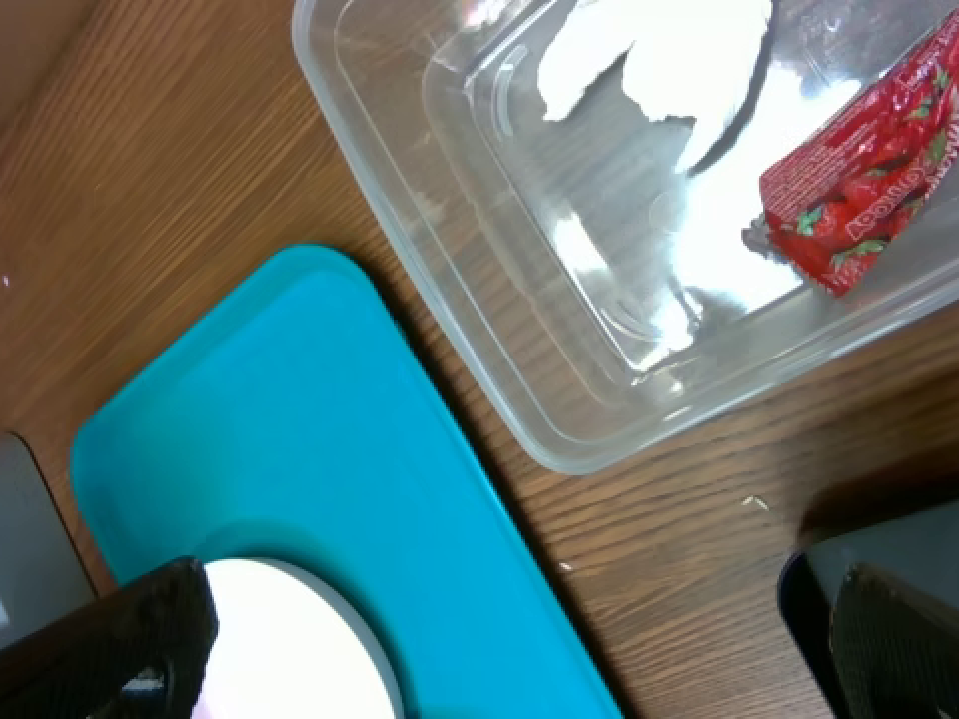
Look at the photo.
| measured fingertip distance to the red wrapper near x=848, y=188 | 0.19 m |
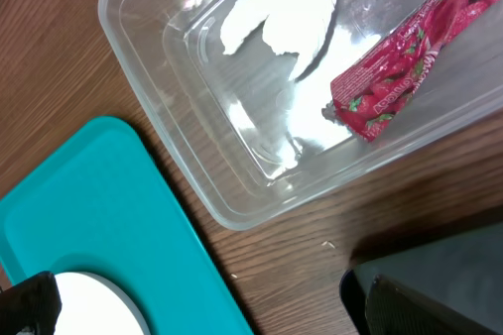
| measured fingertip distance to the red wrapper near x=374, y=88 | 0.19 m |
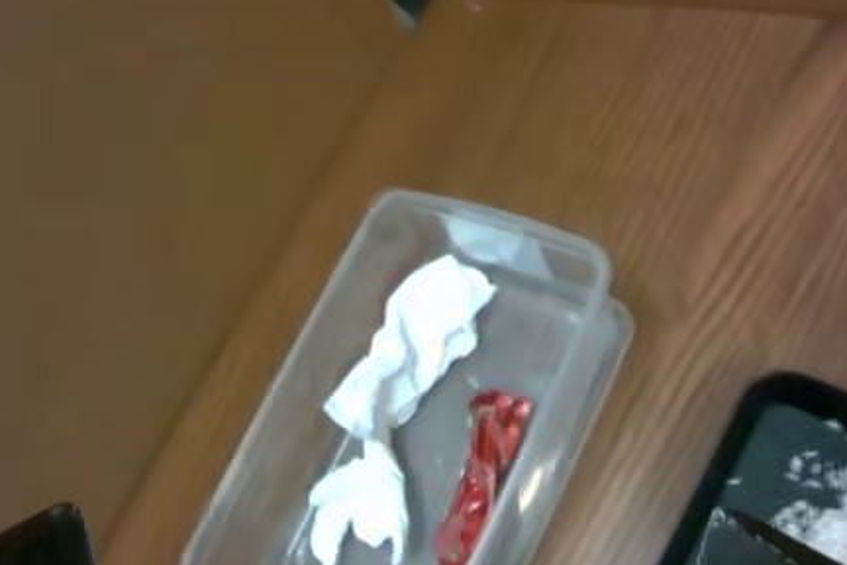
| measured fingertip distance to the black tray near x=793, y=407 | 0.39 m |
